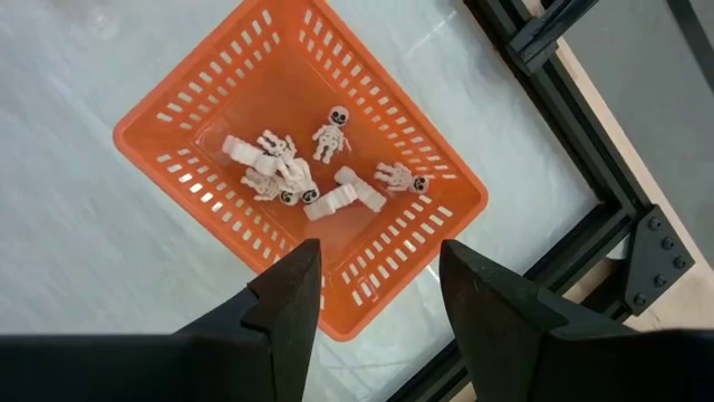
**Question:** how far to strafe and how far to raise or lower to aim at the orange basket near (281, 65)
Measure in m.
**Answer:** Left: 0.055 m and up: 0.054 m

**Question:** How much reach is still needed along the approach axis to get level with the orange basket (m)?
**Answer:** 0.134 m

**Question:** Is the small white blocky trinket near (330, 139) beyond where the jaws end up after a 0.096 m advance along their pointing direction?
**Answer:** Yes

**Question:** How much up-down offset separates the small white blocky trinket near (330, 139) from the TCP's approach line in the tool frame (m)?
**Answer:** Up: 0.013 m

